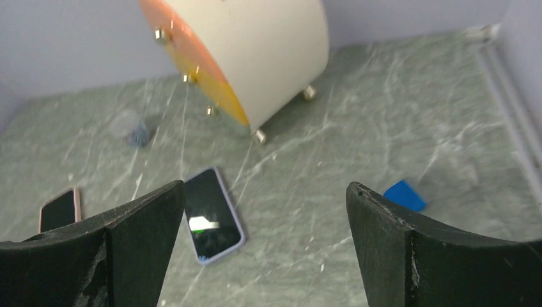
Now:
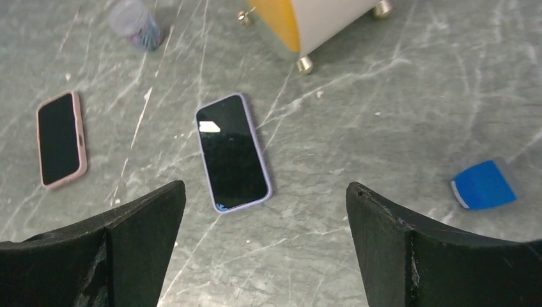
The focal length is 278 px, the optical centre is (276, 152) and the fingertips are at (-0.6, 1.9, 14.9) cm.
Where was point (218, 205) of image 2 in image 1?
[201, 256]
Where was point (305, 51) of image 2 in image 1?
[255, 124]
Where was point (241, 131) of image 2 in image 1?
[216, 195]
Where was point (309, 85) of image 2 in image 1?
[266, 152]
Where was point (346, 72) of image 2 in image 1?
[292, 138]
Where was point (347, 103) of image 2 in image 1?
[296, 160]
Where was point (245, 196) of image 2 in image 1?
[222, 245]
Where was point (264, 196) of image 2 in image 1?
[238, 242]
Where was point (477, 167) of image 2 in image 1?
[394, 187]
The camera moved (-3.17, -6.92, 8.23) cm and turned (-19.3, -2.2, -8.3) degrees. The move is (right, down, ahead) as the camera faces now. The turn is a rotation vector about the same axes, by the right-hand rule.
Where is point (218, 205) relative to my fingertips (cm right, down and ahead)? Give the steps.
Match in image 1: (201, 256)
Lens distortion: small
Without the rotation = (201, 256) rotated by (19.3, 2.2, 8.3) degrees = (210, 148)
Disparity in y = 148 − 205 = -57 px
Pixels from centre = 148 − 152 = -4 px
Depth = (focal length × move down − pixels from centre × move ahead) ÷ disparity = (278 × (-6.92) − (-4) × 8.23) ÷ (-57) = (-1923.76 − (-32.92)) ÷ (-57) = -1890.84 ÷ (-57) = 33.2 cm
Right of the camera = (x − centre x) × depth ÷ focal length = (218 − 276) × 33.2 ÷ 278 = -6.9 cm
Down from the camera = (y − centre y) × depth ÷ focal length = (205 − 152) × 33.2 ÷ 278 = 6.3 cm
From the fingertips = (right, down, depth) − fingertips = (-6.9, 6.3, 33.2) − (-0.6, 1.9, 14.9) = (-6.3, 4.4, 18.3) cm
Would the fingertips close on that exact spot? no
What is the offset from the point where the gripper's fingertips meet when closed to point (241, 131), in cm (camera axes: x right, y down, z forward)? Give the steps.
Match in image 1: (216, 195)
Lens distortion: small
Without the rotation = (216, 195) rotated by (19.3, 2.2, 8.3) degrees = (228, 92)
Disparity in y = 92 − 131 = -39 px
Pixels from centre = 92 − 152 = -60 px
Depth = (focal length × move down − pixels from centre × move ahead) ÷ disparity = (278 × (-6.92) − (-60) × 8.23) ÷ (-39) = (-1923.76 − (-493.8)) ÷ (-39) = -1429.96 ÷ (-39) = 36.7 cm
Right of the camera = (x − centre x) × depth ÷ focal length = (241 − 276) × 36.7 ÷ 278 = -4.6 cm
Down from the camera = (y − centre y) × depth ÷ focal length = (131 − 152) × 36.7 ÷ 278 = -2.8 cm
From the fingertips = (right, down, depth) − fingertips = (-4.6, -2.8, 36.7) − (-0.6, 1.9, 14.9) = (-4.0, -4.7, 21.8) cm
Would the fingertips close on that exact spot? no
